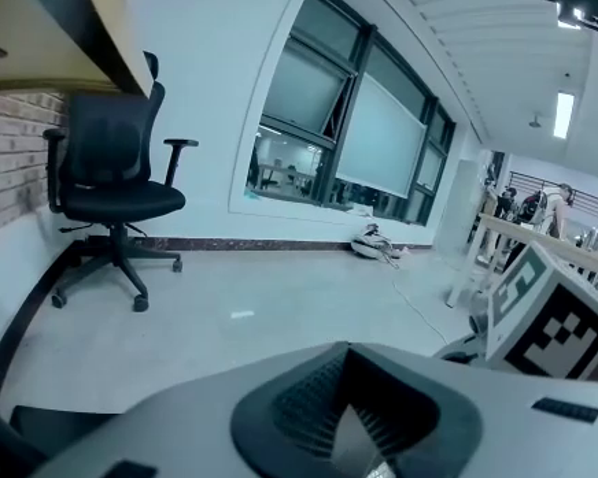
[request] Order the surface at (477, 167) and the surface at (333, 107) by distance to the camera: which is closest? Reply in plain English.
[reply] Between the surface at (477, 167) and the surface at (333, 107), the lens is nearest to the surface at (333, 107).
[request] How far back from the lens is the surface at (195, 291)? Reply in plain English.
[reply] The photo places the surface at (195, 291) at a depth of 1.01 m.
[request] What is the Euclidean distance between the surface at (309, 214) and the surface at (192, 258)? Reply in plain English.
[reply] The real-world distance between the surface at (309, 214) and the surface at (192, 258) is approximately 1.04 m.
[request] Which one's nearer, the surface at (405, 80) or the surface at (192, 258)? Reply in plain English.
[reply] Measured from the camera, the closer of the surface at (405, 80) and the surface at (192, 258) is the surface at (192, 258).
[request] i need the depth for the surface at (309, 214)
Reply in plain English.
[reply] By my estimate, the surface at (309, 214) is 1.91 m from the camera.
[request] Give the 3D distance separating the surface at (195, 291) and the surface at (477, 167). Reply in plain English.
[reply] The surface at (195, 291) and the surface at (477, 167) are 4.34 m apart.
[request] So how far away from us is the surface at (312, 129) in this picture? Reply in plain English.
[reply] Looking through the camera, the surface at (312, 129) is about 2.00 m away.
